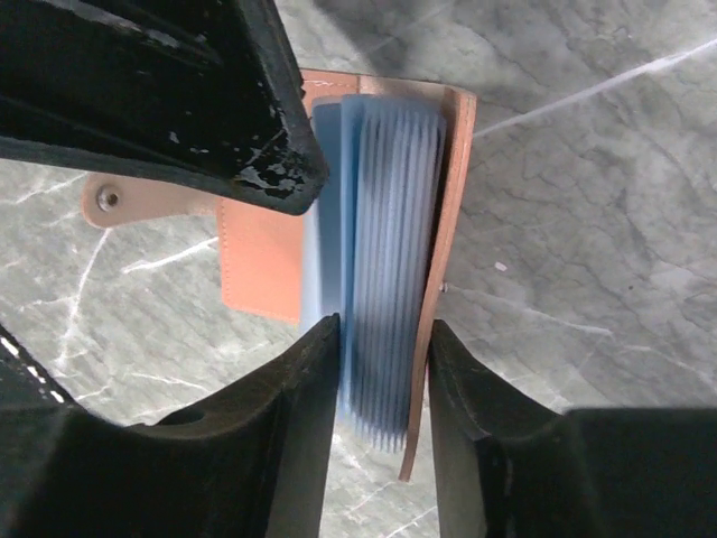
the surface at [206, 259] → the surface at [115, 417] length (cm): 13.4
the surface at [392, 230]-the surface at [115, 417] closer to camera: surface at [392, 230]
farther of the surface at [270, 286] and the surface at [468, 198]: surface at [270, 286]
range the surface at [392, 230] to the surface at [270, 286] (cm): 10.7
the surface at [435, 131] distance to camera (cm): 11.7
